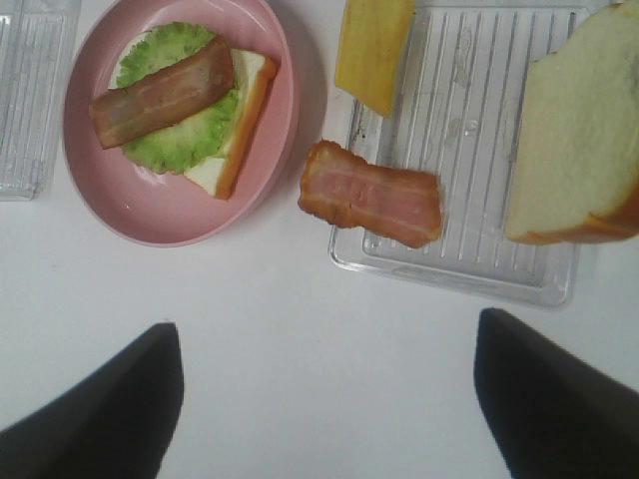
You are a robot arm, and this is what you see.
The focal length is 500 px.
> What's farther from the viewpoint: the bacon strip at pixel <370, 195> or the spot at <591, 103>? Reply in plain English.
Of the two, the bacon strip at pixel <370, 195> and the spot at <591, 103>, the farther is the bacon strip at pixel <370, 195>.
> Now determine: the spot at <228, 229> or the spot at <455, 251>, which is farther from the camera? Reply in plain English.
Ranking the spot at <228, 229> and the spot at <455, 251> by depth, the farther comes out as the spot at <228, 229>.
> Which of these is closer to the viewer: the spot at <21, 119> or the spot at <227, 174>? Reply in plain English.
In the comparison between the spot at <21, 119> and the spot at <227, 174>, the closer to the camera is the spot at <227, 174>.
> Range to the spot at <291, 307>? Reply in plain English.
The camera sees the spot at <291, 307> at a depth of 14.0 in.
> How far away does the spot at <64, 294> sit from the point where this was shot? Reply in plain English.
Looking through the camera, the spot at <64, 294> is about 16.8 in away.
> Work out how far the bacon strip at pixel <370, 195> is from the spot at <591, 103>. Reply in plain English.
Measured in 3D, the distance from the bacon strip at pixel <370, 195> to the spot at <591, 103> is 5.0 in.
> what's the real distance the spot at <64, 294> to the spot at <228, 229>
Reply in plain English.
The straight-line distance between the spot at <64, 294> and the spot at <228, 229> is 6.5 in.
